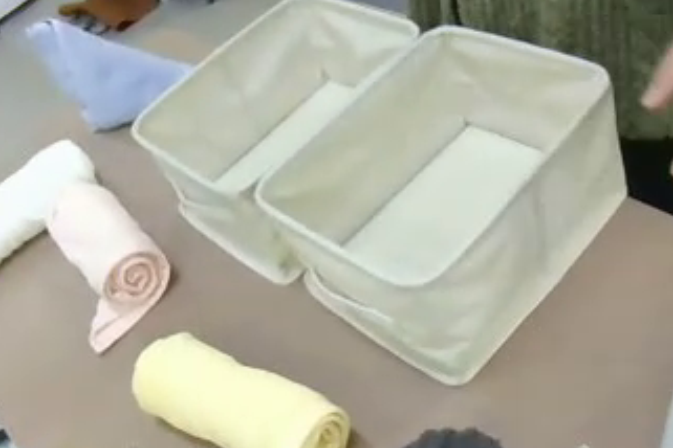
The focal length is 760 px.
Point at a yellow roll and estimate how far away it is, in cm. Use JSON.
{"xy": [258, 415], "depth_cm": 59.9}
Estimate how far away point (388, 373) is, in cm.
68.3
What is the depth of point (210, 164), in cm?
91.9
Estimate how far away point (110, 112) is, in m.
1.063
